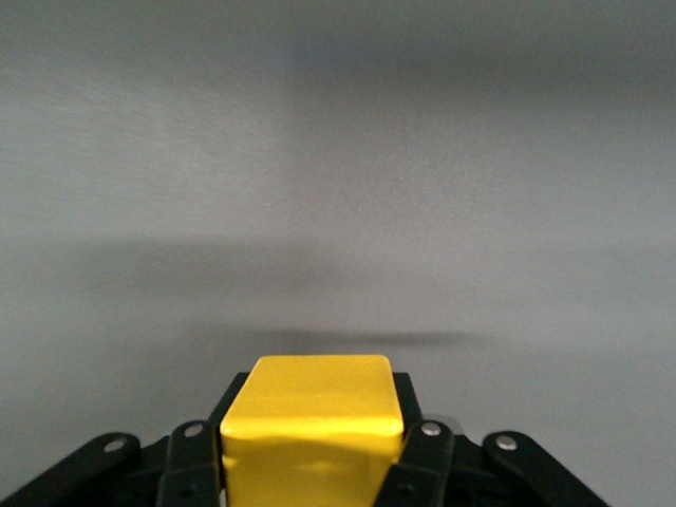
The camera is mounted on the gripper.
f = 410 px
### What's the camera's distance to pixel (x=113, y=461)?
~10.3 centimeters.

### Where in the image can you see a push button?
There isn't a push button in this view.

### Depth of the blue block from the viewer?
I can't see the blue block here.

